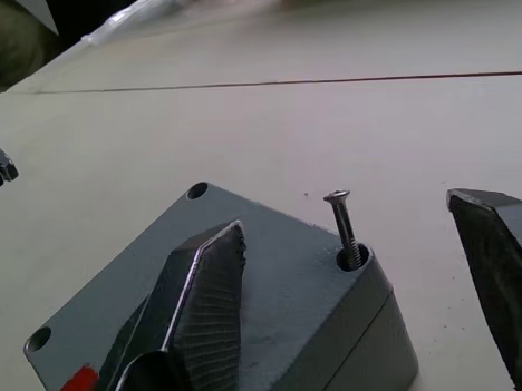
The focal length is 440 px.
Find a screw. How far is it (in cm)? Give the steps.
Pixel: (337, 198)
Opposite edges: (335, 191), (361, 264)
Apparent size = √((361 - 335)² + (264 - 191)²) = 77 px
Real size ≈ 1.8 cm
Distance from the camera = focal length × real size / apparent size = 440 × 1.8 / 77 = 10.3 cm
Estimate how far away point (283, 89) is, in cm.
29.3
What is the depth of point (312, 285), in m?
0.100
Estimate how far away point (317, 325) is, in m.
0.092
